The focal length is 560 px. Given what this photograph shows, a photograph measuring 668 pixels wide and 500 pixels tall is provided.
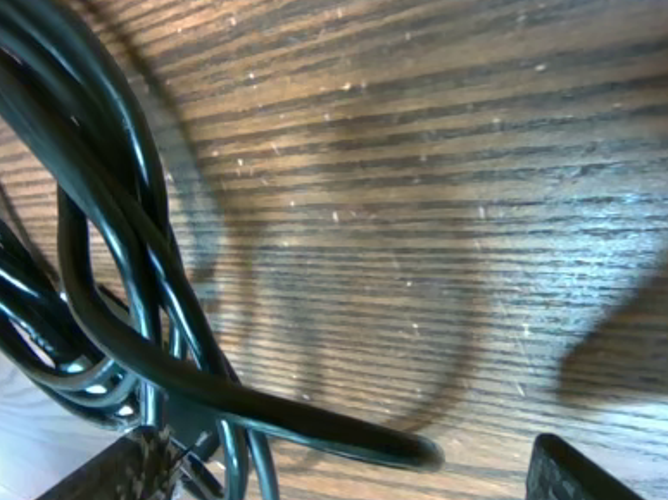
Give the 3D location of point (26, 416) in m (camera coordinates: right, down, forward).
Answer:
(-0.166, 0.090, 0.307)

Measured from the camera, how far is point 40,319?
0.575 ft

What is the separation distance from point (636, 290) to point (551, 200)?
0.060ft

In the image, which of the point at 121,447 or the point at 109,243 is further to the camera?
the point at 109,243

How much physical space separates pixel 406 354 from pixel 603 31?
0.233 ft

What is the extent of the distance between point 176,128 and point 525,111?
0.07 meters

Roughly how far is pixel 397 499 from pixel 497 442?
0.05 metres

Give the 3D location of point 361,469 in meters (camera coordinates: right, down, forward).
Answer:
(0.008, 0.060, 0.152)

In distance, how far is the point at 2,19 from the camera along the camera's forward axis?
10.9 cm

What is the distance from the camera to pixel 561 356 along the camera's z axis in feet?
0.31

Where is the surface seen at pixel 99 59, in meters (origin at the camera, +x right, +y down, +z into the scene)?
(-0.043, -0.035, 0.104)

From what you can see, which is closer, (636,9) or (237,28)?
(636,9)

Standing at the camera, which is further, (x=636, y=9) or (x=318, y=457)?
(x=318, y=457)

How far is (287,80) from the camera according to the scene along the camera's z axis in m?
0.09

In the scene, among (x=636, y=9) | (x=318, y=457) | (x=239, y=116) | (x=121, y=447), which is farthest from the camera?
(x=318, y=457)

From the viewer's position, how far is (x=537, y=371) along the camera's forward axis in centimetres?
9.8

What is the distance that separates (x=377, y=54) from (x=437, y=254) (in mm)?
35

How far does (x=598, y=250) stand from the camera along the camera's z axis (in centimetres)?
7.9

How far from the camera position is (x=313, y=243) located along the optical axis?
0.11 m

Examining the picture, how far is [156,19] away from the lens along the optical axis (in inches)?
3.92

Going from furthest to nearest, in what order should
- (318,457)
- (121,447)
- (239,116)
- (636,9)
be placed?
(318,457) → (239,116) → (121,447) → (636,9)

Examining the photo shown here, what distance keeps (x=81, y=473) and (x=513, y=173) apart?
7.1 centimetres

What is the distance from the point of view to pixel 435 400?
0.12 metres
